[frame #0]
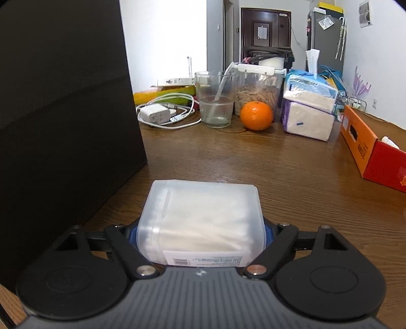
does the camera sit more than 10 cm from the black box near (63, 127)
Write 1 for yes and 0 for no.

1

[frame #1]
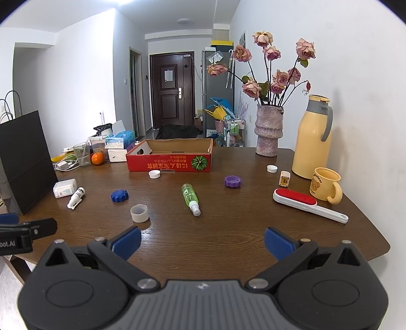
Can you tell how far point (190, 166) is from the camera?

69.2 cm

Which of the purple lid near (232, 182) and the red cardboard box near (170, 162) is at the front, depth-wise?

the purple lid

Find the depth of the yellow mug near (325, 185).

48.4 cm

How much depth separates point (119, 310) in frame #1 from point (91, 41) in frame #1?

224.2 cm

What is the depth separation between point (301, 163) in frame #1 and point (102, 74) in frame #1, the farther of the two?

188.5 cm

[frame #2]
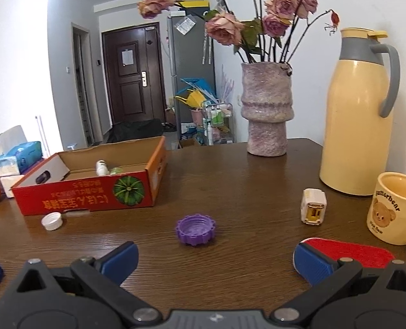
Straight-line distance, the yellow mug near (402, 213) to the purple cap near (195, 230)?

28.8 cm

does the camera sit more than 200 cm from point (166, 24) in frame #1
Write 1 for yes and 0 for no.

1

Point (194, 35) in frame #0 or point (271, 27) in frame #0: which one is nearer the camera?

point (194, 35) in frame #0

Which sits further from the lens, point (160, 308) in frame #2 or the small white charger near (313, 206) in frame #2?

the small white charger near (313, 206) in frame #2

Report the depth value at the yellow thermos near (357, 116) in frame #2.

34.1 cm

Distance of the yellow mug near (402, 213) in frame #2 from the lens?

23.0 cm

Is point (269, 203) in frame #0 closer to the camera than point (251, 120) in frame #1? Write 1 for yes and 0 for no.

1

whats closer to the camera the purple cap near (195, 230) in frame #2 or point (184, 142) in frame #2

the purple cap near (195, 230) in frame #2

